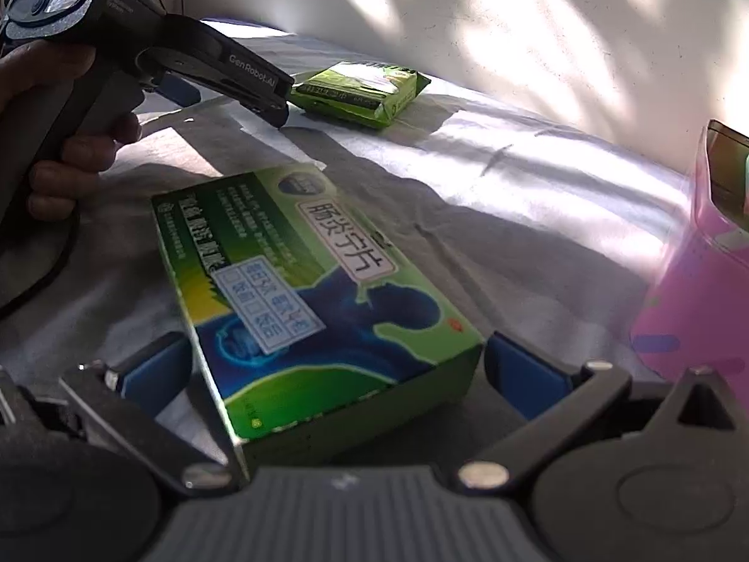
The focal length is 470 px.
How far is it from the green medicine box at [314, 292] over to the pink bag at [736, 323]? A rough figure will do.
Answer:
15 cm
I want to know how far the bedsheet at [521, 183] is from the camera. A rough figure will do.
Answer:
29 cm
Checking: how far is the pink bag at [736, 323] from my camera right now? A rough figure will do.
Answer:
13 cm
